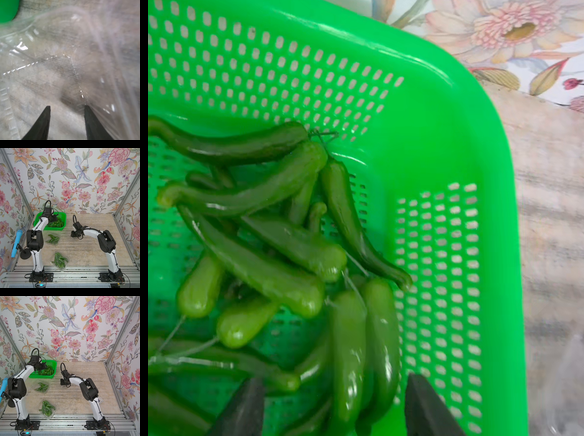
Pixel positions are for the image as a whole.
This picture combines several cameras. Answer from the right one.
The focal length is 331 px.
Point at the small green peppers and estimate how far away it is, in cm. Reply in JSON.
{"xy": [258, 273], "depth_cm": 17.6}
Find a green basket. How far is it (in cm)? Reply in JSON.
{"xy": [497, 228], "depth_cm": 18.1}
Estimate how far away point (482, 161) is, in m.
0.19
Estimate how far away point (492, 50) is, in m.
0.30
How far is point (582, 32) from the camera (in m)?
0.27
